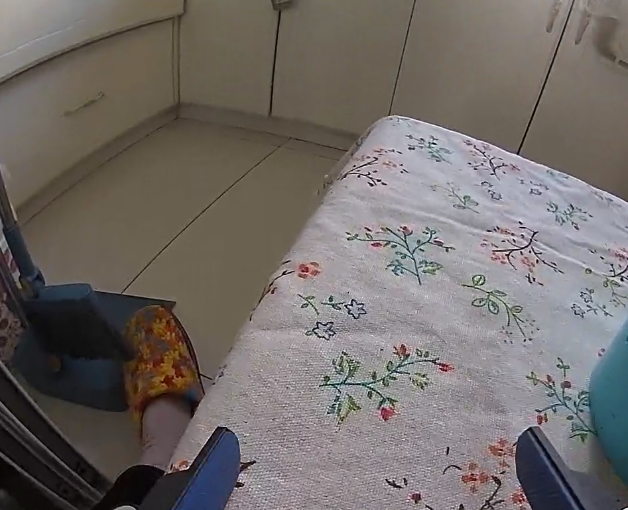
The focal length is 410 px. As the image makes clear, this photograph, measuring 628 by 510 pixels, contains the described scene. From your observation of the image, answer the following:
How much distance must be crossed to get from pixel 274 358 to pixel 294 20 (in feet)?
3.667

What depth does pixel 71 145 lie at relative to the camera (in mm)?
966

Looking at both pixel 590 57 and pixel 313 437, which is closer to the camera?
pixel 313 437

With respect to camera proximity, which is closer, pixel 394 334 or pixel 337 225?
pixel 394 334

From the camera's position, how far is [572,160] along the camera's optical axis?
0.917 meters

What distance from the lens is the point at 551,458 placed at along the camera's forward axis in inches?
3.01

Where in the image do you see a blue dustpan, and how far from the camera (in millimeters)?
[73,351], 471 millimeters

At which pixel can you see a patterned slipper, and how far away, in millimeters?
[158, 357], 489 millimeters

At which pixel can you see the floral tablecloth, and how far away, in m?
(418, 305), 0.177 m

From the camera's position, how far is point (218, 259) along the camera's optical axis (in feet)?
2.786

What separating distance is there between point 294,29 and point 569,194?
3.236 feet

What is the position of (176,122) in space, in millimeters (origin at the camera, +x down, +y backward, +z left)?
(-487, -1361, 502)

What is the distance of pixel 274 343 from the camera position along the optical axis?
154mm

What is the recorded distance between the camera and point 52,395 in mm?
537

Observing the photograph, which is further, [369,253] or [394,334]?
[369,253]

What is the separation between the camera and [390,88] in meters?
1.036

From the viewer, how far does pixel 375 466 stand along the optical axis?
0.119 meters

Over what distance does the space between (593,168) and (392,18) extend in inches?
26.04

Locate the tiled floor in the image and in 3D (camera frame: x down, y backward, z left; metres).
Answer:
(166, 210), at (-0.118, -0.968, 0.368)

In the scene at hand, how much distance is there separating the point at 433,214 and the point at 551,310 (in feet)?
0.292

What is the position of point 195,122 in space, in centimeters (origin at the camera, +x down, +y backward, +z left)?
(-48.0, -136.2, 42.6)
